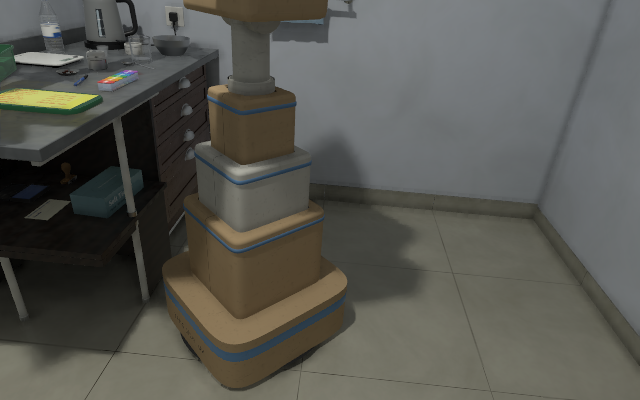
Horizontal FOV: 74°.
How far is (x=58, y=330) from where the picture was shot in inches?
56.41

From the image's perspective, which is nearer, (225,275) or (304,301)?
(225,275)

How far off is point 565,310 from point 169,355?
149.7cm

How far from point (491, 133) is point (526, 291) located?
79.9cm

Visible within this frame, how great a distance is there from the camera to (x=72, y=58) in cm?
156.5

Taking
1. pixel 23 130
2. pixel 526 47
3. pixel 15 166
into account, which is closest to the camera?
pixel 23 130

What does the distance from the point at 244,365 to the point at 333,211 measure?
1160mm

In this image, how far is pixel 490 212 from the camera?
7.661 feet

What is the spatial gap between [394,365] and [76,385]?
0.973 metres

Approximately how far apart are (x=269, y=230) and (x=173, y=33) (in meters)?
1.325

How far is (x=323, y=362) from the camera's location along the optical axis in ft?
4.556

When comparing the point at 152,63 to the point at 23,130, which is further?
the point at 152,63

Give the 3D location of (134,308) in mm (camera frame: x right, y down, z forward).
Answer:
(-673, 394, 1546)

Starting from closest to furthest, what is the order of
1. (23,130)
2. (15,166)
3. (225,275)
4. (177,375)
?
(23,130) → (225,275) → (177,375) → (15,166)

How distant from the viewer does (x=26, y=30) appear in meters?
1.658

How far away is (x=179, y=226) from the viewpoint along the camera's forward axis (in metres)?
2.042

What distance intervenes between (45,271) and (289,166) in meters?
1.186

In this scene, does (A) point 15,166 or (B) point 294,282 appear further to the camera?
(A) point 15,166

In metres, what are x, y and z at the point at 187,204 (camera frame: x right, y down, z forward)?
(-0.407, 0.014, 1.307)

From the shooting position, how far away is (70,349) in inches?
53.84

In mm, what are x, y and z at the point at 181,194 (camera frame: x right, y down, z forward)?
(-619, -25, 1904)

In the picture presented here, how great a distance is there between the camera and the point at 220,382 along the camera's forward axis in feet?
4.184

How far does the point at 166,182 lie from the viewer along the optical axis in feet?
5.361
